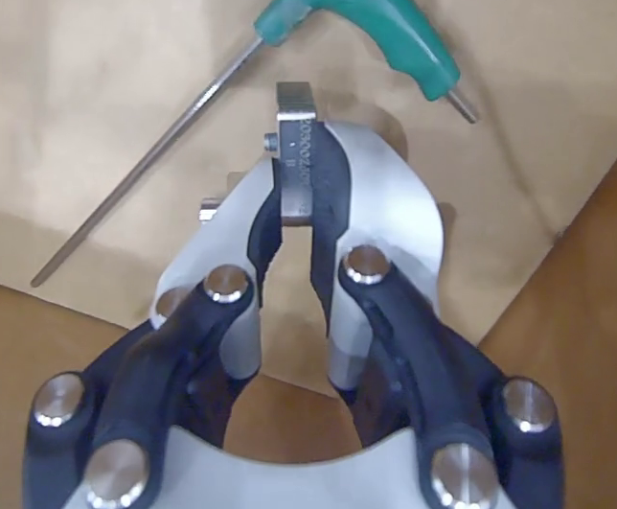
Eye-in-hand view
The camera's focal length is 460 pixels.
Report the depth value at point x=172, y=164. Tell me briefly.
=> The z-distance from the camera to point x=172, y=164 is 16.0 centimetres.
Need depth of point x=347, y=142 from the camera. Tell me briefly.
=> The z-distance from the camera to point x=347, y=142 is 10.1 centimetres.
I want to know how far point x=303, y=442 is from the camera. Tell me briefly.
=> Point x=303, y=442 has a depth from the camera of 20.0 centimetres.
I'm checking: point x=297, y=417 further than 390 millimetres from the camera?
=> No.
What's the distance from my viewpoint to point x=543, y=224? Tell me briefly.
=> Looking through the camera, point x=543, y=224 is about 16.1 centimetres away.
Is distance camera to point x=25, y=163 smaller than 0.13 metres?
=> No.
